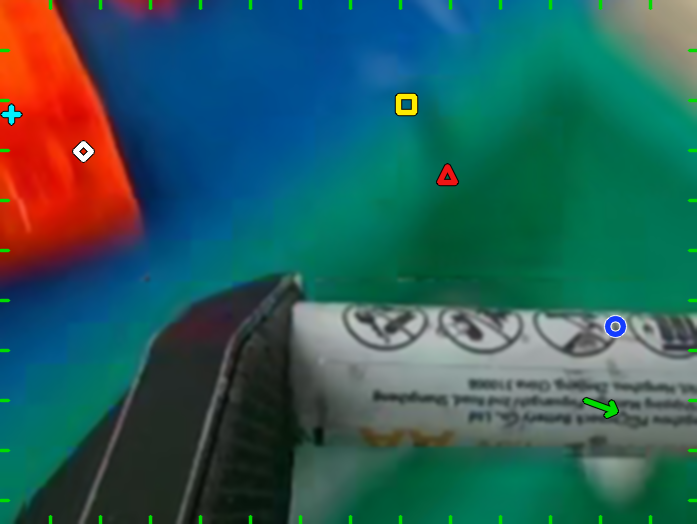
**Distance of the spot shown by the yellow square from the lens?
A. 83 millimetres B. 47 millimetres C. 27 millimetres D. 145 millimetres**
D. 145 millimetres

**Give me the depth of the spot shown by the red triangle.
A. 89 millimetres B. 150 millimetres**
B. 150 millimetres

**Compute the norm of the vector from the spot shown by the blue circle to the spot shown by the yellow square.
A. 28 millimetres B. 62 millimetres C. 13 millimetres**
B. 62 millimetres

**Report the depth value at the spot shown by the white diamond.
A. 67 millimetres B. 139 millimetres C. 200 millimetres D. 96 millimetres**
C. 200 millimetres

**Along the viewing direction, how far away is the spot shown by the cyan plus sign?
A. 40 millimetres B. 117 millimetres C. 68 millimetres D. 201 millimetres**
D. 201 millimetres

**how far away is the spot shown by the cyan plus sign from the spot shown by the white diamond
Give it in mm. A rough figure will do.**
16 millimetres

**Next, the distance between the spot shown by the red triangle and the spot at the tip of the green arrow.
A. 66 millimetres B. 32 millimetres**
A. 66 millimetres

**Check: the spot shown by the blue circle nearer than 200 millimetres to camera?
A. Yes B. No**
A. Yes

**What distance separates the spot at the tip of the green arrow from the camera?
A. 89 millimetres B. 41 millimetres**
A. 89 millimetres

